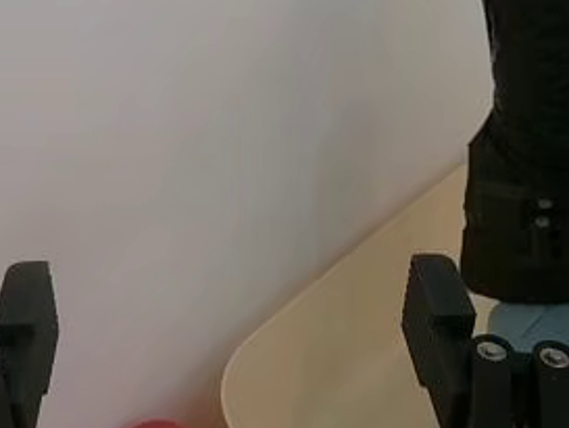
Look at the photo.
what is distance of point (182, 126) to the camera
A) 480 mm
B) 325 mm
B)
Let me know how far beyond the roll at (553, 109) point (401, 44) sits along the viewing direction.
A) 229 mm
B) 128 mm
B)
what depth is point (126, 370) at
A) 96 mm
B) 341 mm
C) 181 mm
D) 646 mm
B)
Range to point (457, 38)?
A) 910 mm
B) 3702 mm
C) 451 mm
D) 1836 mm
C)
camera to point (149, 59) distance pls
A) 528 mm
B) 166 mm
C) 296 mm
C)
